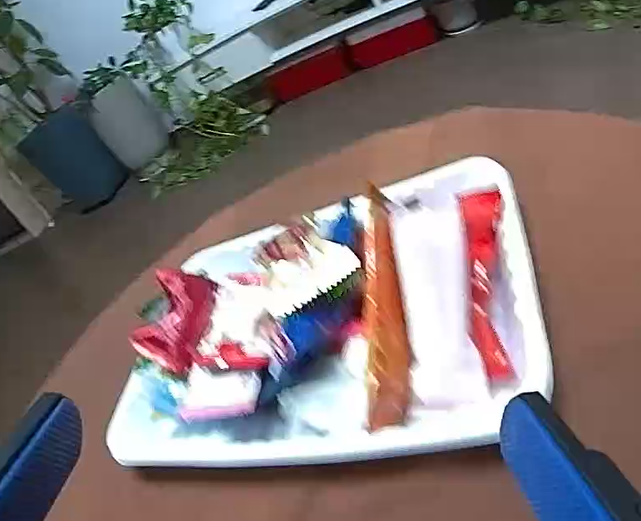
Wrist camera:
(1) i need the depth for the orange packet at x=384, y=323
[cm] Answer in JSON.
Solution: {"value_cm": 21.8}
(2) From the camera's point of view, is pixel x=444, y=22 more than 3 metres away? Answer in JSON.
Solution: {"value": false}
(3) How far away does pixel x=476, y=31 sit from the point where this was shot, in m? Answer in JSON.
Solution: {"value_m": 1.936}
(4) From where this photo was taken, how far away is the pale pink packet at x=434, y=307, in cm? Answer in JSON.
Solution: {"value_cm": 21.5}
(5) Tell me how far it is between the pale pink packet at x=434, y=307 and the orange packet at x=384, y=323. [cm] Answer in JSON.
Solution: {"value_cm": 2.3}
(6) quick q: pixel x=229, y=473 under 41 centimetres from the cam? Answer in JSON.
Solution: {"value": true}
